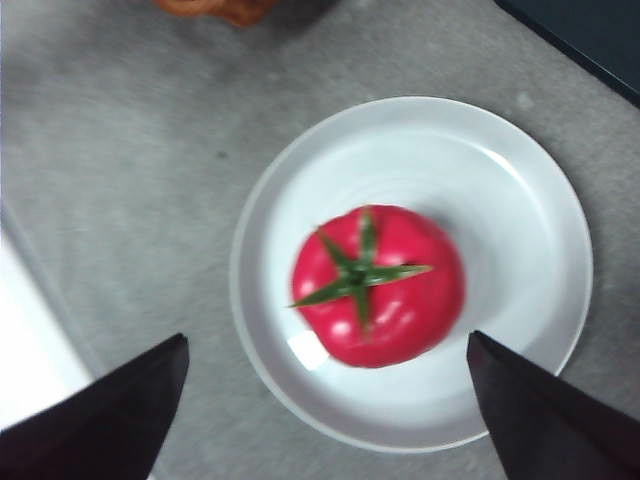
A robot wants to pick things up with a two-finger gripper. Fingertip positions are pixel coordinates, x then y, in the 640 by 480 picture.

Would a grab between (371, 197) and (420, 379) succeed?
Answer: Yes

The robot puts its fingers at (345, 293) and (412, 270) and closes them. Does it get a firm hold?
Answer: No

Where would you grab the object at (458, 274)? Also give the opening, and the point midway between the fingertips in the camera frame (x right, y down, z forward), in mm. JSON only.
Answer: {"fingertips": [[329, 368], [430, 207]], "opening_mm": 90, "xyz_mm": [25, 23, 214]}

